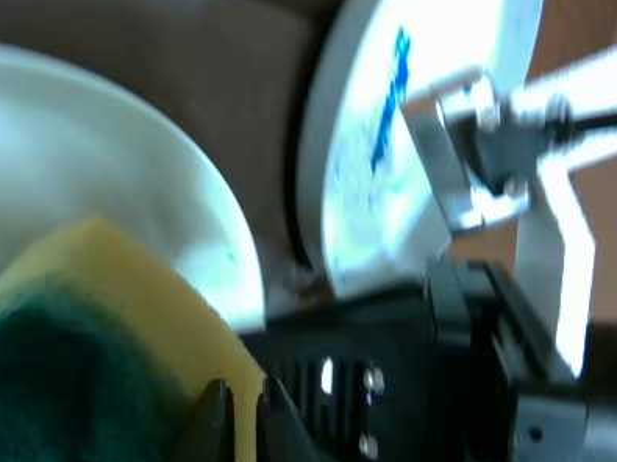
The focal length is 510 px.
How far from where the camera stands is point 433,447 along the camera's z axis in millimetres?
139

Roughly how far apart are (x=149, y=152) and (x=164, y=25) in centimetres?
3.5

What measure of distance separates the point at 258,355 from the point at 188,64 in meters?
0.09

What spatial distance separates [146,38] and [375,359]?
0.348 ft

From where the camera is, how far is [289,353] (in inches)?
6.05

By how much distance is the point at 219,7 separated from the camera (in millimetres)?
148

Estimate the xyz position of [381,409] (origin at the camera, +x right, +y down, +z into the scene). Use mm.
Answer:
(20, 49, 142)

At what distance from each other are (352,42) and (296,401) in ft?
0.37

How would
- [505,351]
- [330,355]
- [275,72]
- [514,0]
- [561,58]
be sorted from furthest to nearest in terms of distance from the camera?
[561,58] > [514,0] > [275,72] > [330,355] > [505,351]

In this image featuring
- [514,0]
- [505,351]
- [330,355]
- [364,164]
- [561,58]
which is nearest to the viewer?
[505,351]

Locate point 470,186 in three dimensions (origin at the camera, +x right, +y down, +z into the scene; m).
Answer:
(0.040, -0.011, 0.132)

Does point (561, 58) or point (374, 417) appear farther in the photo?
point (561, 58)

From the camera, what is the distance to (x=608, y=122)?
0.13 m

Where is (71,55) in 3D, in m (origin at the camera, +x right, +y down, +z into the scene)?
(-0.056, -0.042, 0.114)

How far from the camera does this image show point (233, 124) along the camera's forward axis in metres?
0.17

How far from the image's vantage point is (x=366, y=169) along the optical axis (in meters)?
0.23

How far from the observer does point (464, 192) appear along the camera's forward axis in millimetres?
133

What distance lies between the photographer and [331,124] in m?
0.16

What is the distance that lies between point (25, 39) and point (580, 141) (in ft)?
0.42

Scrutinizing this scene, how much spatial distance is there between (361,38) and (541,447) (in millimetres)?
117

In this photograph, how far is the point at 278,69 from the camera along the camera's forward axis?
0.18 metres

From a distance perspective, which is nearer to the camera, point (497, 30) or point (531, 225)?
point (531, 225)

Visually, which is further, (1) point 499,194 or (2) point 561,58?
(2) point 561,58
